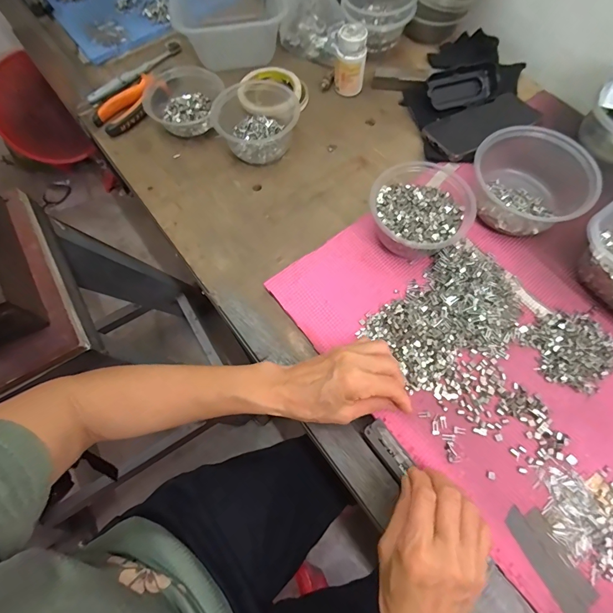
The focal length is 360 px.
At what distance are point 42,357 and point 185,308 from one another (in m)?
0.584

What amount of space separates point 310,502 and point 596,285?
474 millimetres

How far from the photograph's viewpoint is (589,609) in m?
0.313

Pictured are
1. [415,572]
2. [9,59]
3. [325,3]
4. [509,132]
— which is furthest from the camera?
[9,59]

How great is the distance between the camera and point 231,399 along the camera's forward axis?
34.4 centimetres

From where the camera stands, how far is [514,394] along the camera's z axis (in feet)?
1.251

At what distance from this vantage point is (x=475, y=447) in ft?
1.193

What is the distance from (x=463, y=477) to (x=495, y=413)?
7.3 cm

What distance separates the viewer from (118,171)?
52.4cm

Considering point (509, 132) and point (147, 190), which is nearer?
point (509, 132)

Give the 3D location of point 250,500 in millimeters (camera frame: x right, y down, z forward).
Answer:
(-78, 271, 508)

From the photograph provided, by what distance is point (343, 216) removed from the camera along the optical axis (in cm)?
49.4

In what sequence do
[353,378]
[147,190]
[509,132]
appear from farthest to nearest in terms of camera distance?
[147,190]
[509,132]
[353,378]

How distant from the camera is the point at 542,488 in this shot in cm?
34.9

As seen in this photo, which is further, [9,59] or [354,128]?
[9,59]

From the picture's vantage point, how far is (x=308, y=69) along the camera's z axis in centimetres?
57.8

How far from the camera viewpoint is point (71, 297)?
0.508m

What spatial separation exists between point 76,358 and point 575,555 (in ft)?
1.914

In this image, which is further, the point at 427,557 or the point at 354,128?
the point at 354,128

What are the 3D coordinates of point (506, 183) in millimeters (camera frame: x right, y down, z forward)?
(266, -164, 485)

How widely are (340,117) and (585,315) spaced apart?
423 millimetres

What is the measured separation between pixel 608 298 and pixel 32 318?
2.225 ft

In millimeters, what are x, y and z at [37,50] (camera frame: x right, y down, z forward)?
(-462, -441, 627)
